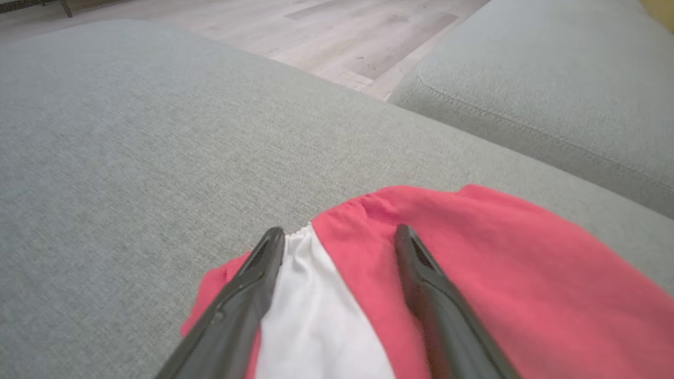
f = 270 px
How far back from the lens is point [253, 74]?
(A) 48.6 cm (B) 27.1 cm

B

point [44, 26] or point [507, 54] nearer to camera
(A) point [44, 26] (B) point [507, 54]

B

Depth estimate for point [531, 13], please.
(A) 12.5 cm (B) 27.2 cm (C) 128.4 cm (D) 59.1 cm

D

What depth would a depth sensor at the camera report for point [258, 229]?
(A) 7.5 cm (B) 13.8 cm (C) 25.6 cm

B

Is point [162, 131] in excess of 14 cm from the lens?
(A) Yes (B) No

A

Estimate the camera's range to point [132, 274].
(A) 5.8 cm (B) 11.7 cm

B

